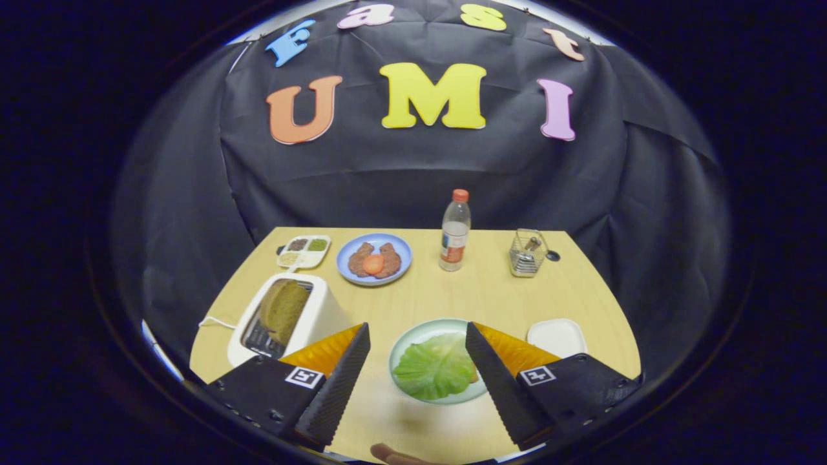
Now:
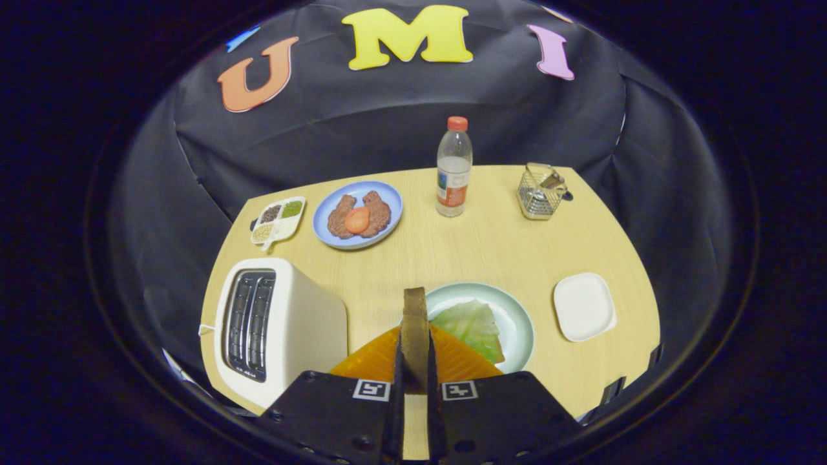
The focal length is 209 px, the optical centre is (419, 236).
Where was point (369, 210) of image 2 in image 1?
[384, 258]
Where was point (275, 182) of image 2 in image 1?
[304, 218]
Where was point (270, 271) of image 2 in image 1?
[308, 284]
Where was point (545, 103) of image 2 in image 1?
[546, 168]
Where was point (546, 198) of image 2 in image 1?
[533, 259]
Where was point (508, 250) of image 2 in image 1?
[493, 298]
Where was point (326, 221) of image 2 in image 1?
[347, 261]
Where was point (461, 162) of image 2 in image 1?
[461, 226]
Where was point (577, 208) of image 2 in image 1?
[562, 268]
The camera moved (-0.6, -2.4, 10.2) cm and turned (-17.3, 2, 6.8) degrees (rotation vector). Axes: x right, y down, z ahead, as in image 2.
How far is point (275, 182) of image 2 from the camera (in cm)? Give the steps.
In image 1: (304, 218)
Lens distortion: too large to triangulate
Depth ≈ 60.8 cm
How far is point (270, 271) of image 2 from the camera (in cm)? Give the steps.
In image 1: (308, 284)
Lens distortion: too large to triangulate
Depth ≈ 18.2 cm
